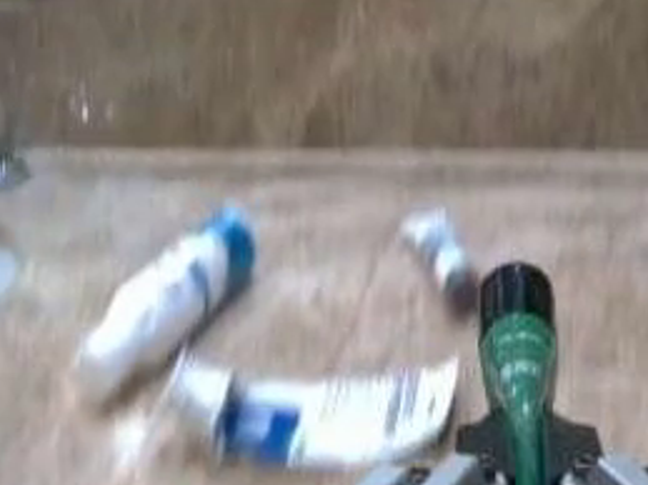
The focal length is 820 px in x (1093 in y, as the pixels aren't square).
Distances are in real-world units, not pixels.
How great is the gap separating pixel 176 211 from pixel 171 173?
0.083 m

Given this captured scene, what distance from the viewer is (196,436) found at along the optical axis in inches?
18.47

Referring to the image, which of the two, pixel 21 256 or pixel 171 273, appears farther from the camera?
pixel 21 256

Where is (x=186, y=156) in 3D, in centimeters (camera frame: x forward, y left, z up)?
(82.5, 12.9, 6.4)

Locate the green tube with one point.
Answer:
(519, 376)

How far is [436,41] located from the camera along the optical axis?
0.671 meters

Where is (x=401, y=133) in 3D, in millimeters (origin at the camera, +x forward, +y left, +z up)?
(712, -69, 71)

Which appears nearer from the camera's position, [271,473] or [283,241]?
[271,473]

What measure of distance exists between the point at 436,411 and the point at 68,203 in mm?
468

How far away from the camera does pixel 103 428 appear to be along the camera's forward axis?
497 millimetres

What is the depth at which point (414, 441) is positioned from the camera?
0.402 metres

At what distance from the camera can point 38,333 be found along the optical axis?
1.931 feet

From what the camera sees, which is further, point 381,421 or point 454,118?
point 454,118

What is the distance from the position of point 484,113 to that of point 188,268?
272 millimetres

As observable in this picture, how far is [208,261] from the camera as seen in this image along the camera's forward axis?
1.768 ft

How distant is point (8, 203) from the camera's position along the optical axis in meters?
0.815

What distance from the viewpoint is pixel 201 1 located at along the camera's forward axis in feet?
2.532

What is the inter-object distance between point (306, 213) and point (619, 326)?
284 millimetres
